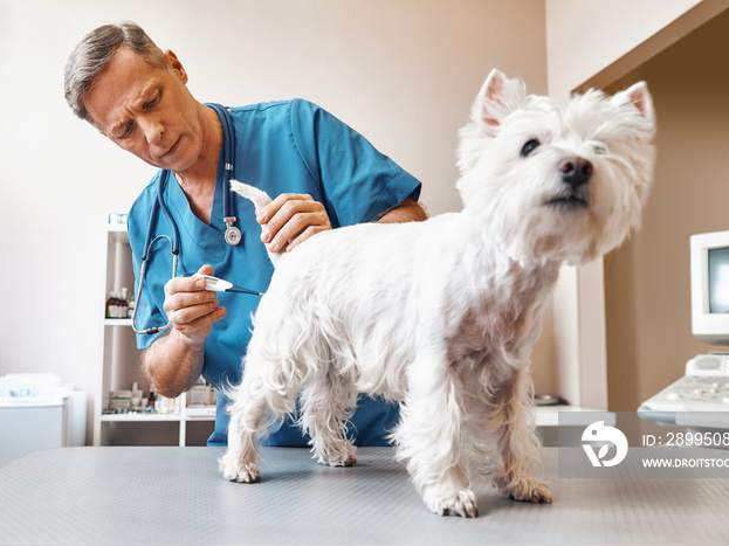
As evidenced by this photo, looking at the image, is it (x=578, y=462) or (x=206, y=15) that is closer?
(x=578, y=462)

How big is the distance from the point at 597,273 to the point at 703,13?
4.81 feet

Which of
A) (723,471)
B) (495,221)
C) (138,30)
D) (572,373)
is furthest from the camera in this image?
(572,373)

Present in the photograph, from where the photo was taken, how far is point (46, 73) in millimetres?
3918

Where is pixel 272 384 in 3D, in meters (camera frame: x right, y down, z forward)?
(-0.15, 0.18, 1.04)

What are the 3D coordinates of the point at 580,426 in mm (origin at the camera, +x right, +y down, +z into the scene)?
(716, 507, 2084)

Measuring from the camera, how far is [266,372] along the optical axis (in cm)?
105

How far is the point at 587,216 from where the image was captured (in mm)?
703

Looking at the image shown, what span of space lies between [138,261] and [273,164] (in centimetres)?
45

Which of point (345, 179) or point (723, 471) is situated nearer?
point (723, 471)

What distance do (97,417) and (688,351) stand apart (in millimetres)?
3436

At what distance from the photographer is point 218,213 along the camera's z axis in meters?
1.47

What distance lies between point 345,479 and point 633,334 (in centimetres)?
312

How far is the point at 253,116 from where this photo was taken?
1.62m

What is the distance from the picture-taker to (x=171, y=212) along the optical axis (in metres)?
1.57

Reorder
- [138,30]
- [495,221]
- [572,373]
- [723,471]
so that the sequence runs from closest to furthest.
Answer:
[495,221]
[723,471]
[138,30]
[572,373]

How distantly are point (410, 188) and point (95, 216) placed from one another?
2.98 meters

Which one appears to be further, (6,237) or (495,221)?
(6,237)

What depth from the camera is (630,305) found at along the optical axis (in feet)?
12.3

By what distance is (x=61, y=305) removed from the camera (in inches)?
151

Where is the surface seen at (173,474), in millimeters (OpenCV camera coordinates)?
(-341, 360, 1139)

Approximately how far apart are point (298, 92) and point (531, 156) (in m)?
3.45

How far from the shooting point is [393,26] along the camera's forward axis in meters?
4.05
